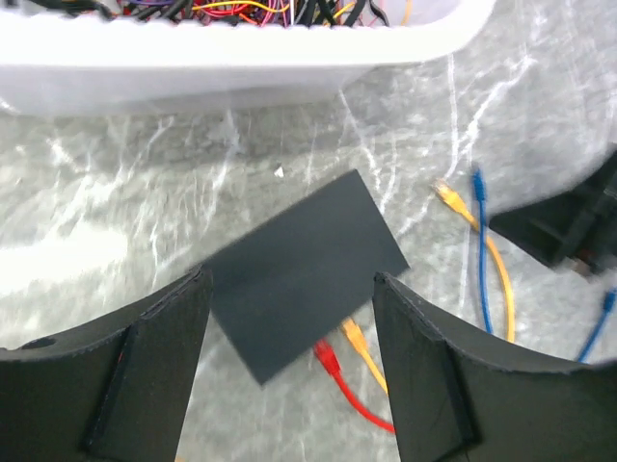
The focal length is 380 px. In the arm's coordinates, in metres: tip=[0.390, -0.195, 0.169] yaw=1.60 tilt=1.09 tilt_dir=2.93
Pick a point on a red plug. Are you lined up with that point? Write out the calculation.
Red plug: at (328, 358)
Spot straight below the gripper: (224, 283)
Offset right in the picture ≈ 0.086 m
Offset up in the picture ≈ -0.058 m
Picture right, in the arm's axes = (cos(yaw), sin(yaw)) = (cos(1.60), sin(1.60)) = (-0.029, 1.000)
Picture up, in the arm's axes = (-sin(yaw), cos(yaw)) = (-1.000, -0.029)
Move = offset right × picture right + offset up × picture up = 0.086 × (-0.029, 1.000) + (-0.058) × (-1.000, -0.029) = (0.056, 0.088) m
Target = tip + move = (0.390, -0.195) + (0.056, 0.088) = (0.446, -0.107) m
Distance to move = √(0.056² + 0.088²) = 0.104 m
Lined up (within 0.02 m)? 0.104 ≥ 0.02, so no
